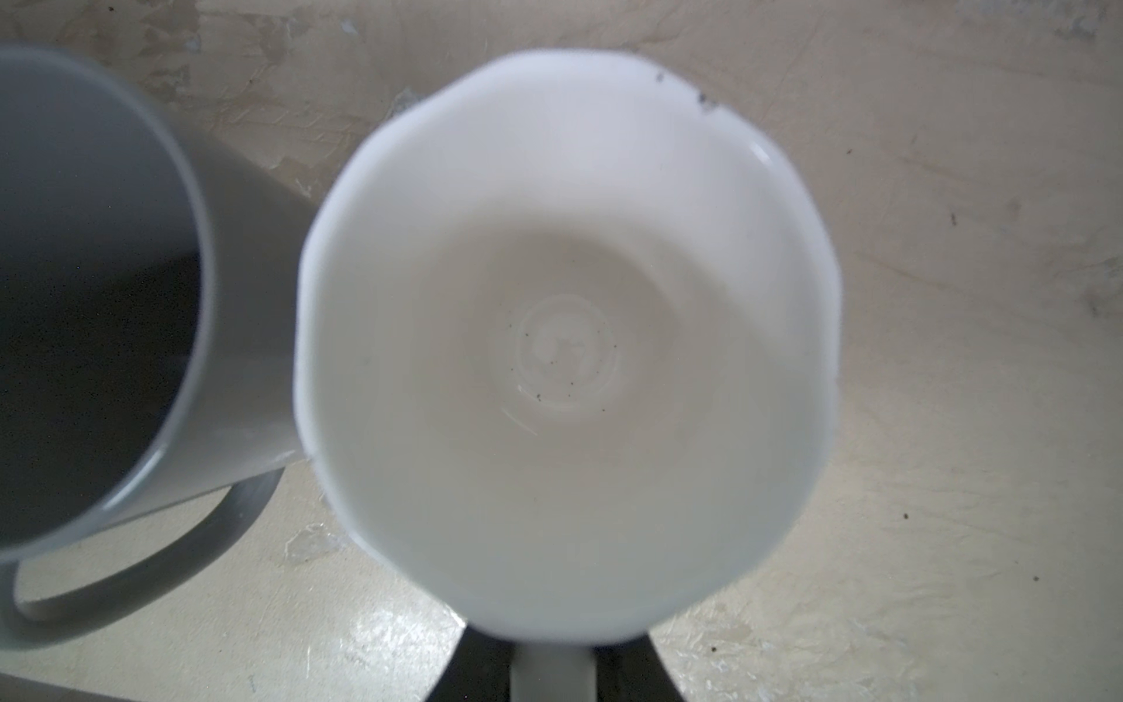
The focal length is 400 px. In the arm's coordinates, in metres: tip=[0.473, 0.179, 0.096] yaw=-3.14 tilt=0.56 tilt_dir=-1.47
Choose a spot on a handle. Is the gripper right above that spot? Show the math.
Handle: pixel (91, 605)
Where the gripper would land: (550, 571)
Offset right in the picture ≈ -0.115 m
Offset up in the picture ≈ -0.010 m
Picture right, in the arm's axes = (cos(yaw), sin(yaw)) = (cos(-3.14), sin(-3.14)) = (-1.000, -0.002)
Picture up, in the arm's axes = (-sin(yaw), cos(yaw)) = (0.002, -1.000)
Move = offset right · picture right + offset up · picture up = -0.115 · (-1.000, -0.002) + (-0.010) · (0.002, -1.000) = (0.115, 0.010) m
New position = tip + move = (0.473, 0.179) + (0.115, 0.010) = (0.588, 0.189) m
Distance to move = √(0.115² + 0.010²) = 0.115 m
Lined up (within 0.02 m)? 0.115 ≥ 0.02, so no
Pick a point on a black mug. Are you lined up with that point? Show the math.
Black mug: pixel (185, 437)
Where the gripper would land: (550, 571)
Offset right in the picture ≈ -0.055 m
Offset up in the picture ≈ 0.034 m
Picture right, in the arm's axes = (cos(yaw), sin(yaw)) = (cos(-3.14), sin(-3.14)) = (-1.000, -0.002)
Picture up, in the arm's axes = (-sin(yaw), cos(yaw)) = (0.002, -1.000)
Move = offset right · picture right + offset up · picture up = -0.055 · (-1.000, -0.002) + 0.034 · (0.002, -1.000) = (0.055, -0.034) m
New position = tip + move = (0.473, 0.179) + (0.055, -0.034) = (0.528, 0.145) m
Distance to move = √(0.055² + (-0.034)²) = 0.065 m
Lined up (within 0.02 m)? 0.065 ≥ 0.02, so no
